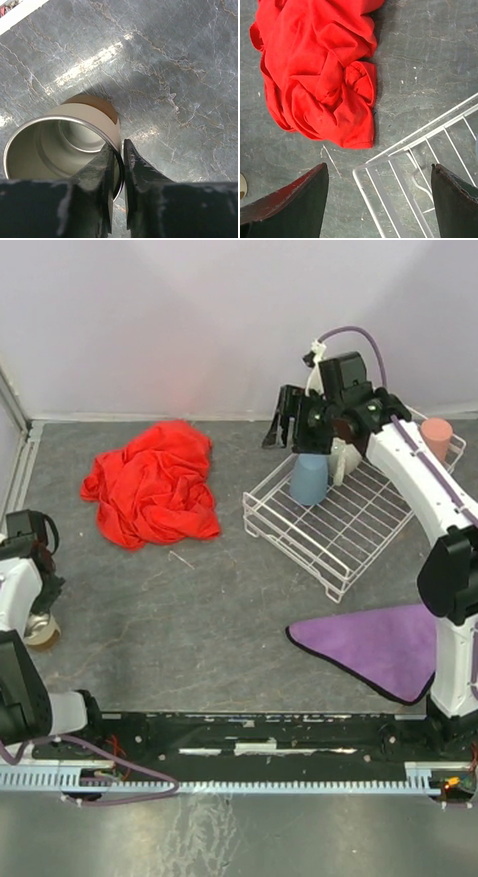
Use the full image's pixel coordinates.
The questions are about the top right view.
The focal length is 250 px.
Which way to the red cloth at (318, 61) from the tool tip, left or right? left
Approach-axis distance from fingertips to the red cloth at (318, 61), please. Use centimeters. 26.4cm
